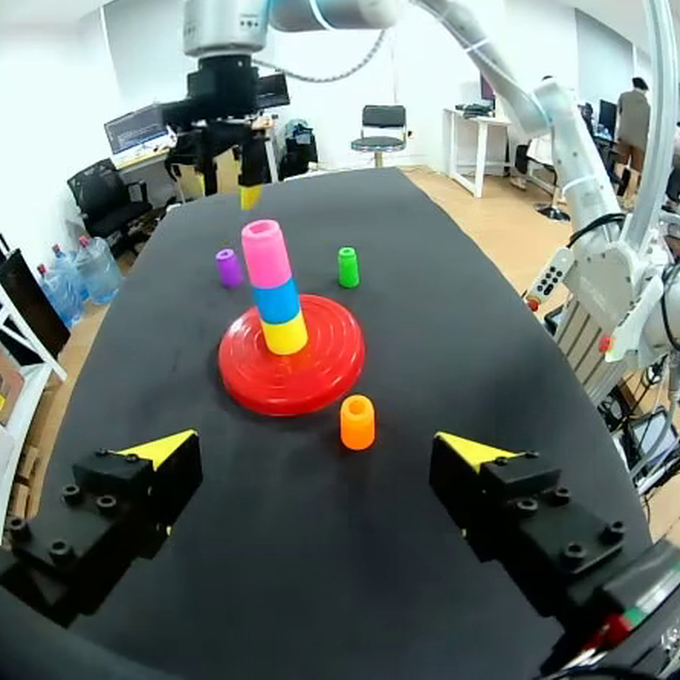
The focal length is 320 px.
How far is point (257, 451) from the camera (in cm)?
29.7
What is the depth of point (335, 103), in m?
2.730
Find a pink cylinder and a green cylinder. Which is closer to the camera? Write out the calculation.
Pink cylinder: at (263, 249), depth ≈ 27.5 cm
Green cylinder: at (347, 268), depth ≈ 44.9 cm
Comparison: 27.5 < 44.9
Closer to the camera: pink cylinder
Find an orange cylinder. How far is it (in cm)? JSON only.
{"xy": [356, 424], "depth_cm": 25.8}
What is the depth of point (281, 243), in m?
0.284
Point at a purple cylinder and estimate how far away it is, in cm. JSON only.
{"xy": [229, 268], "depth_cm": 49.2}
